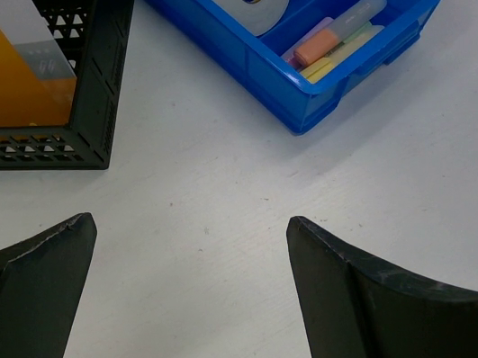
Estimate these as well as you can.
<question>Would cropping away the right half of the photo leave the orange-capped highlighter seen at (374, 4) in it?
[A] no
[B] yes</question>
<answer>A</answer>
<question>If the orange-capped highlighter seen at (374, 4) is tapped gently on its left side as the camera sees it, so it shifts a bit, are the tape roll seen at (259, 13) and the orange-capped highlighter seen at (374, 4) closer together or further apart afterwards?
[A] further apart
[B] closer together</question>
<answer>A</answer>
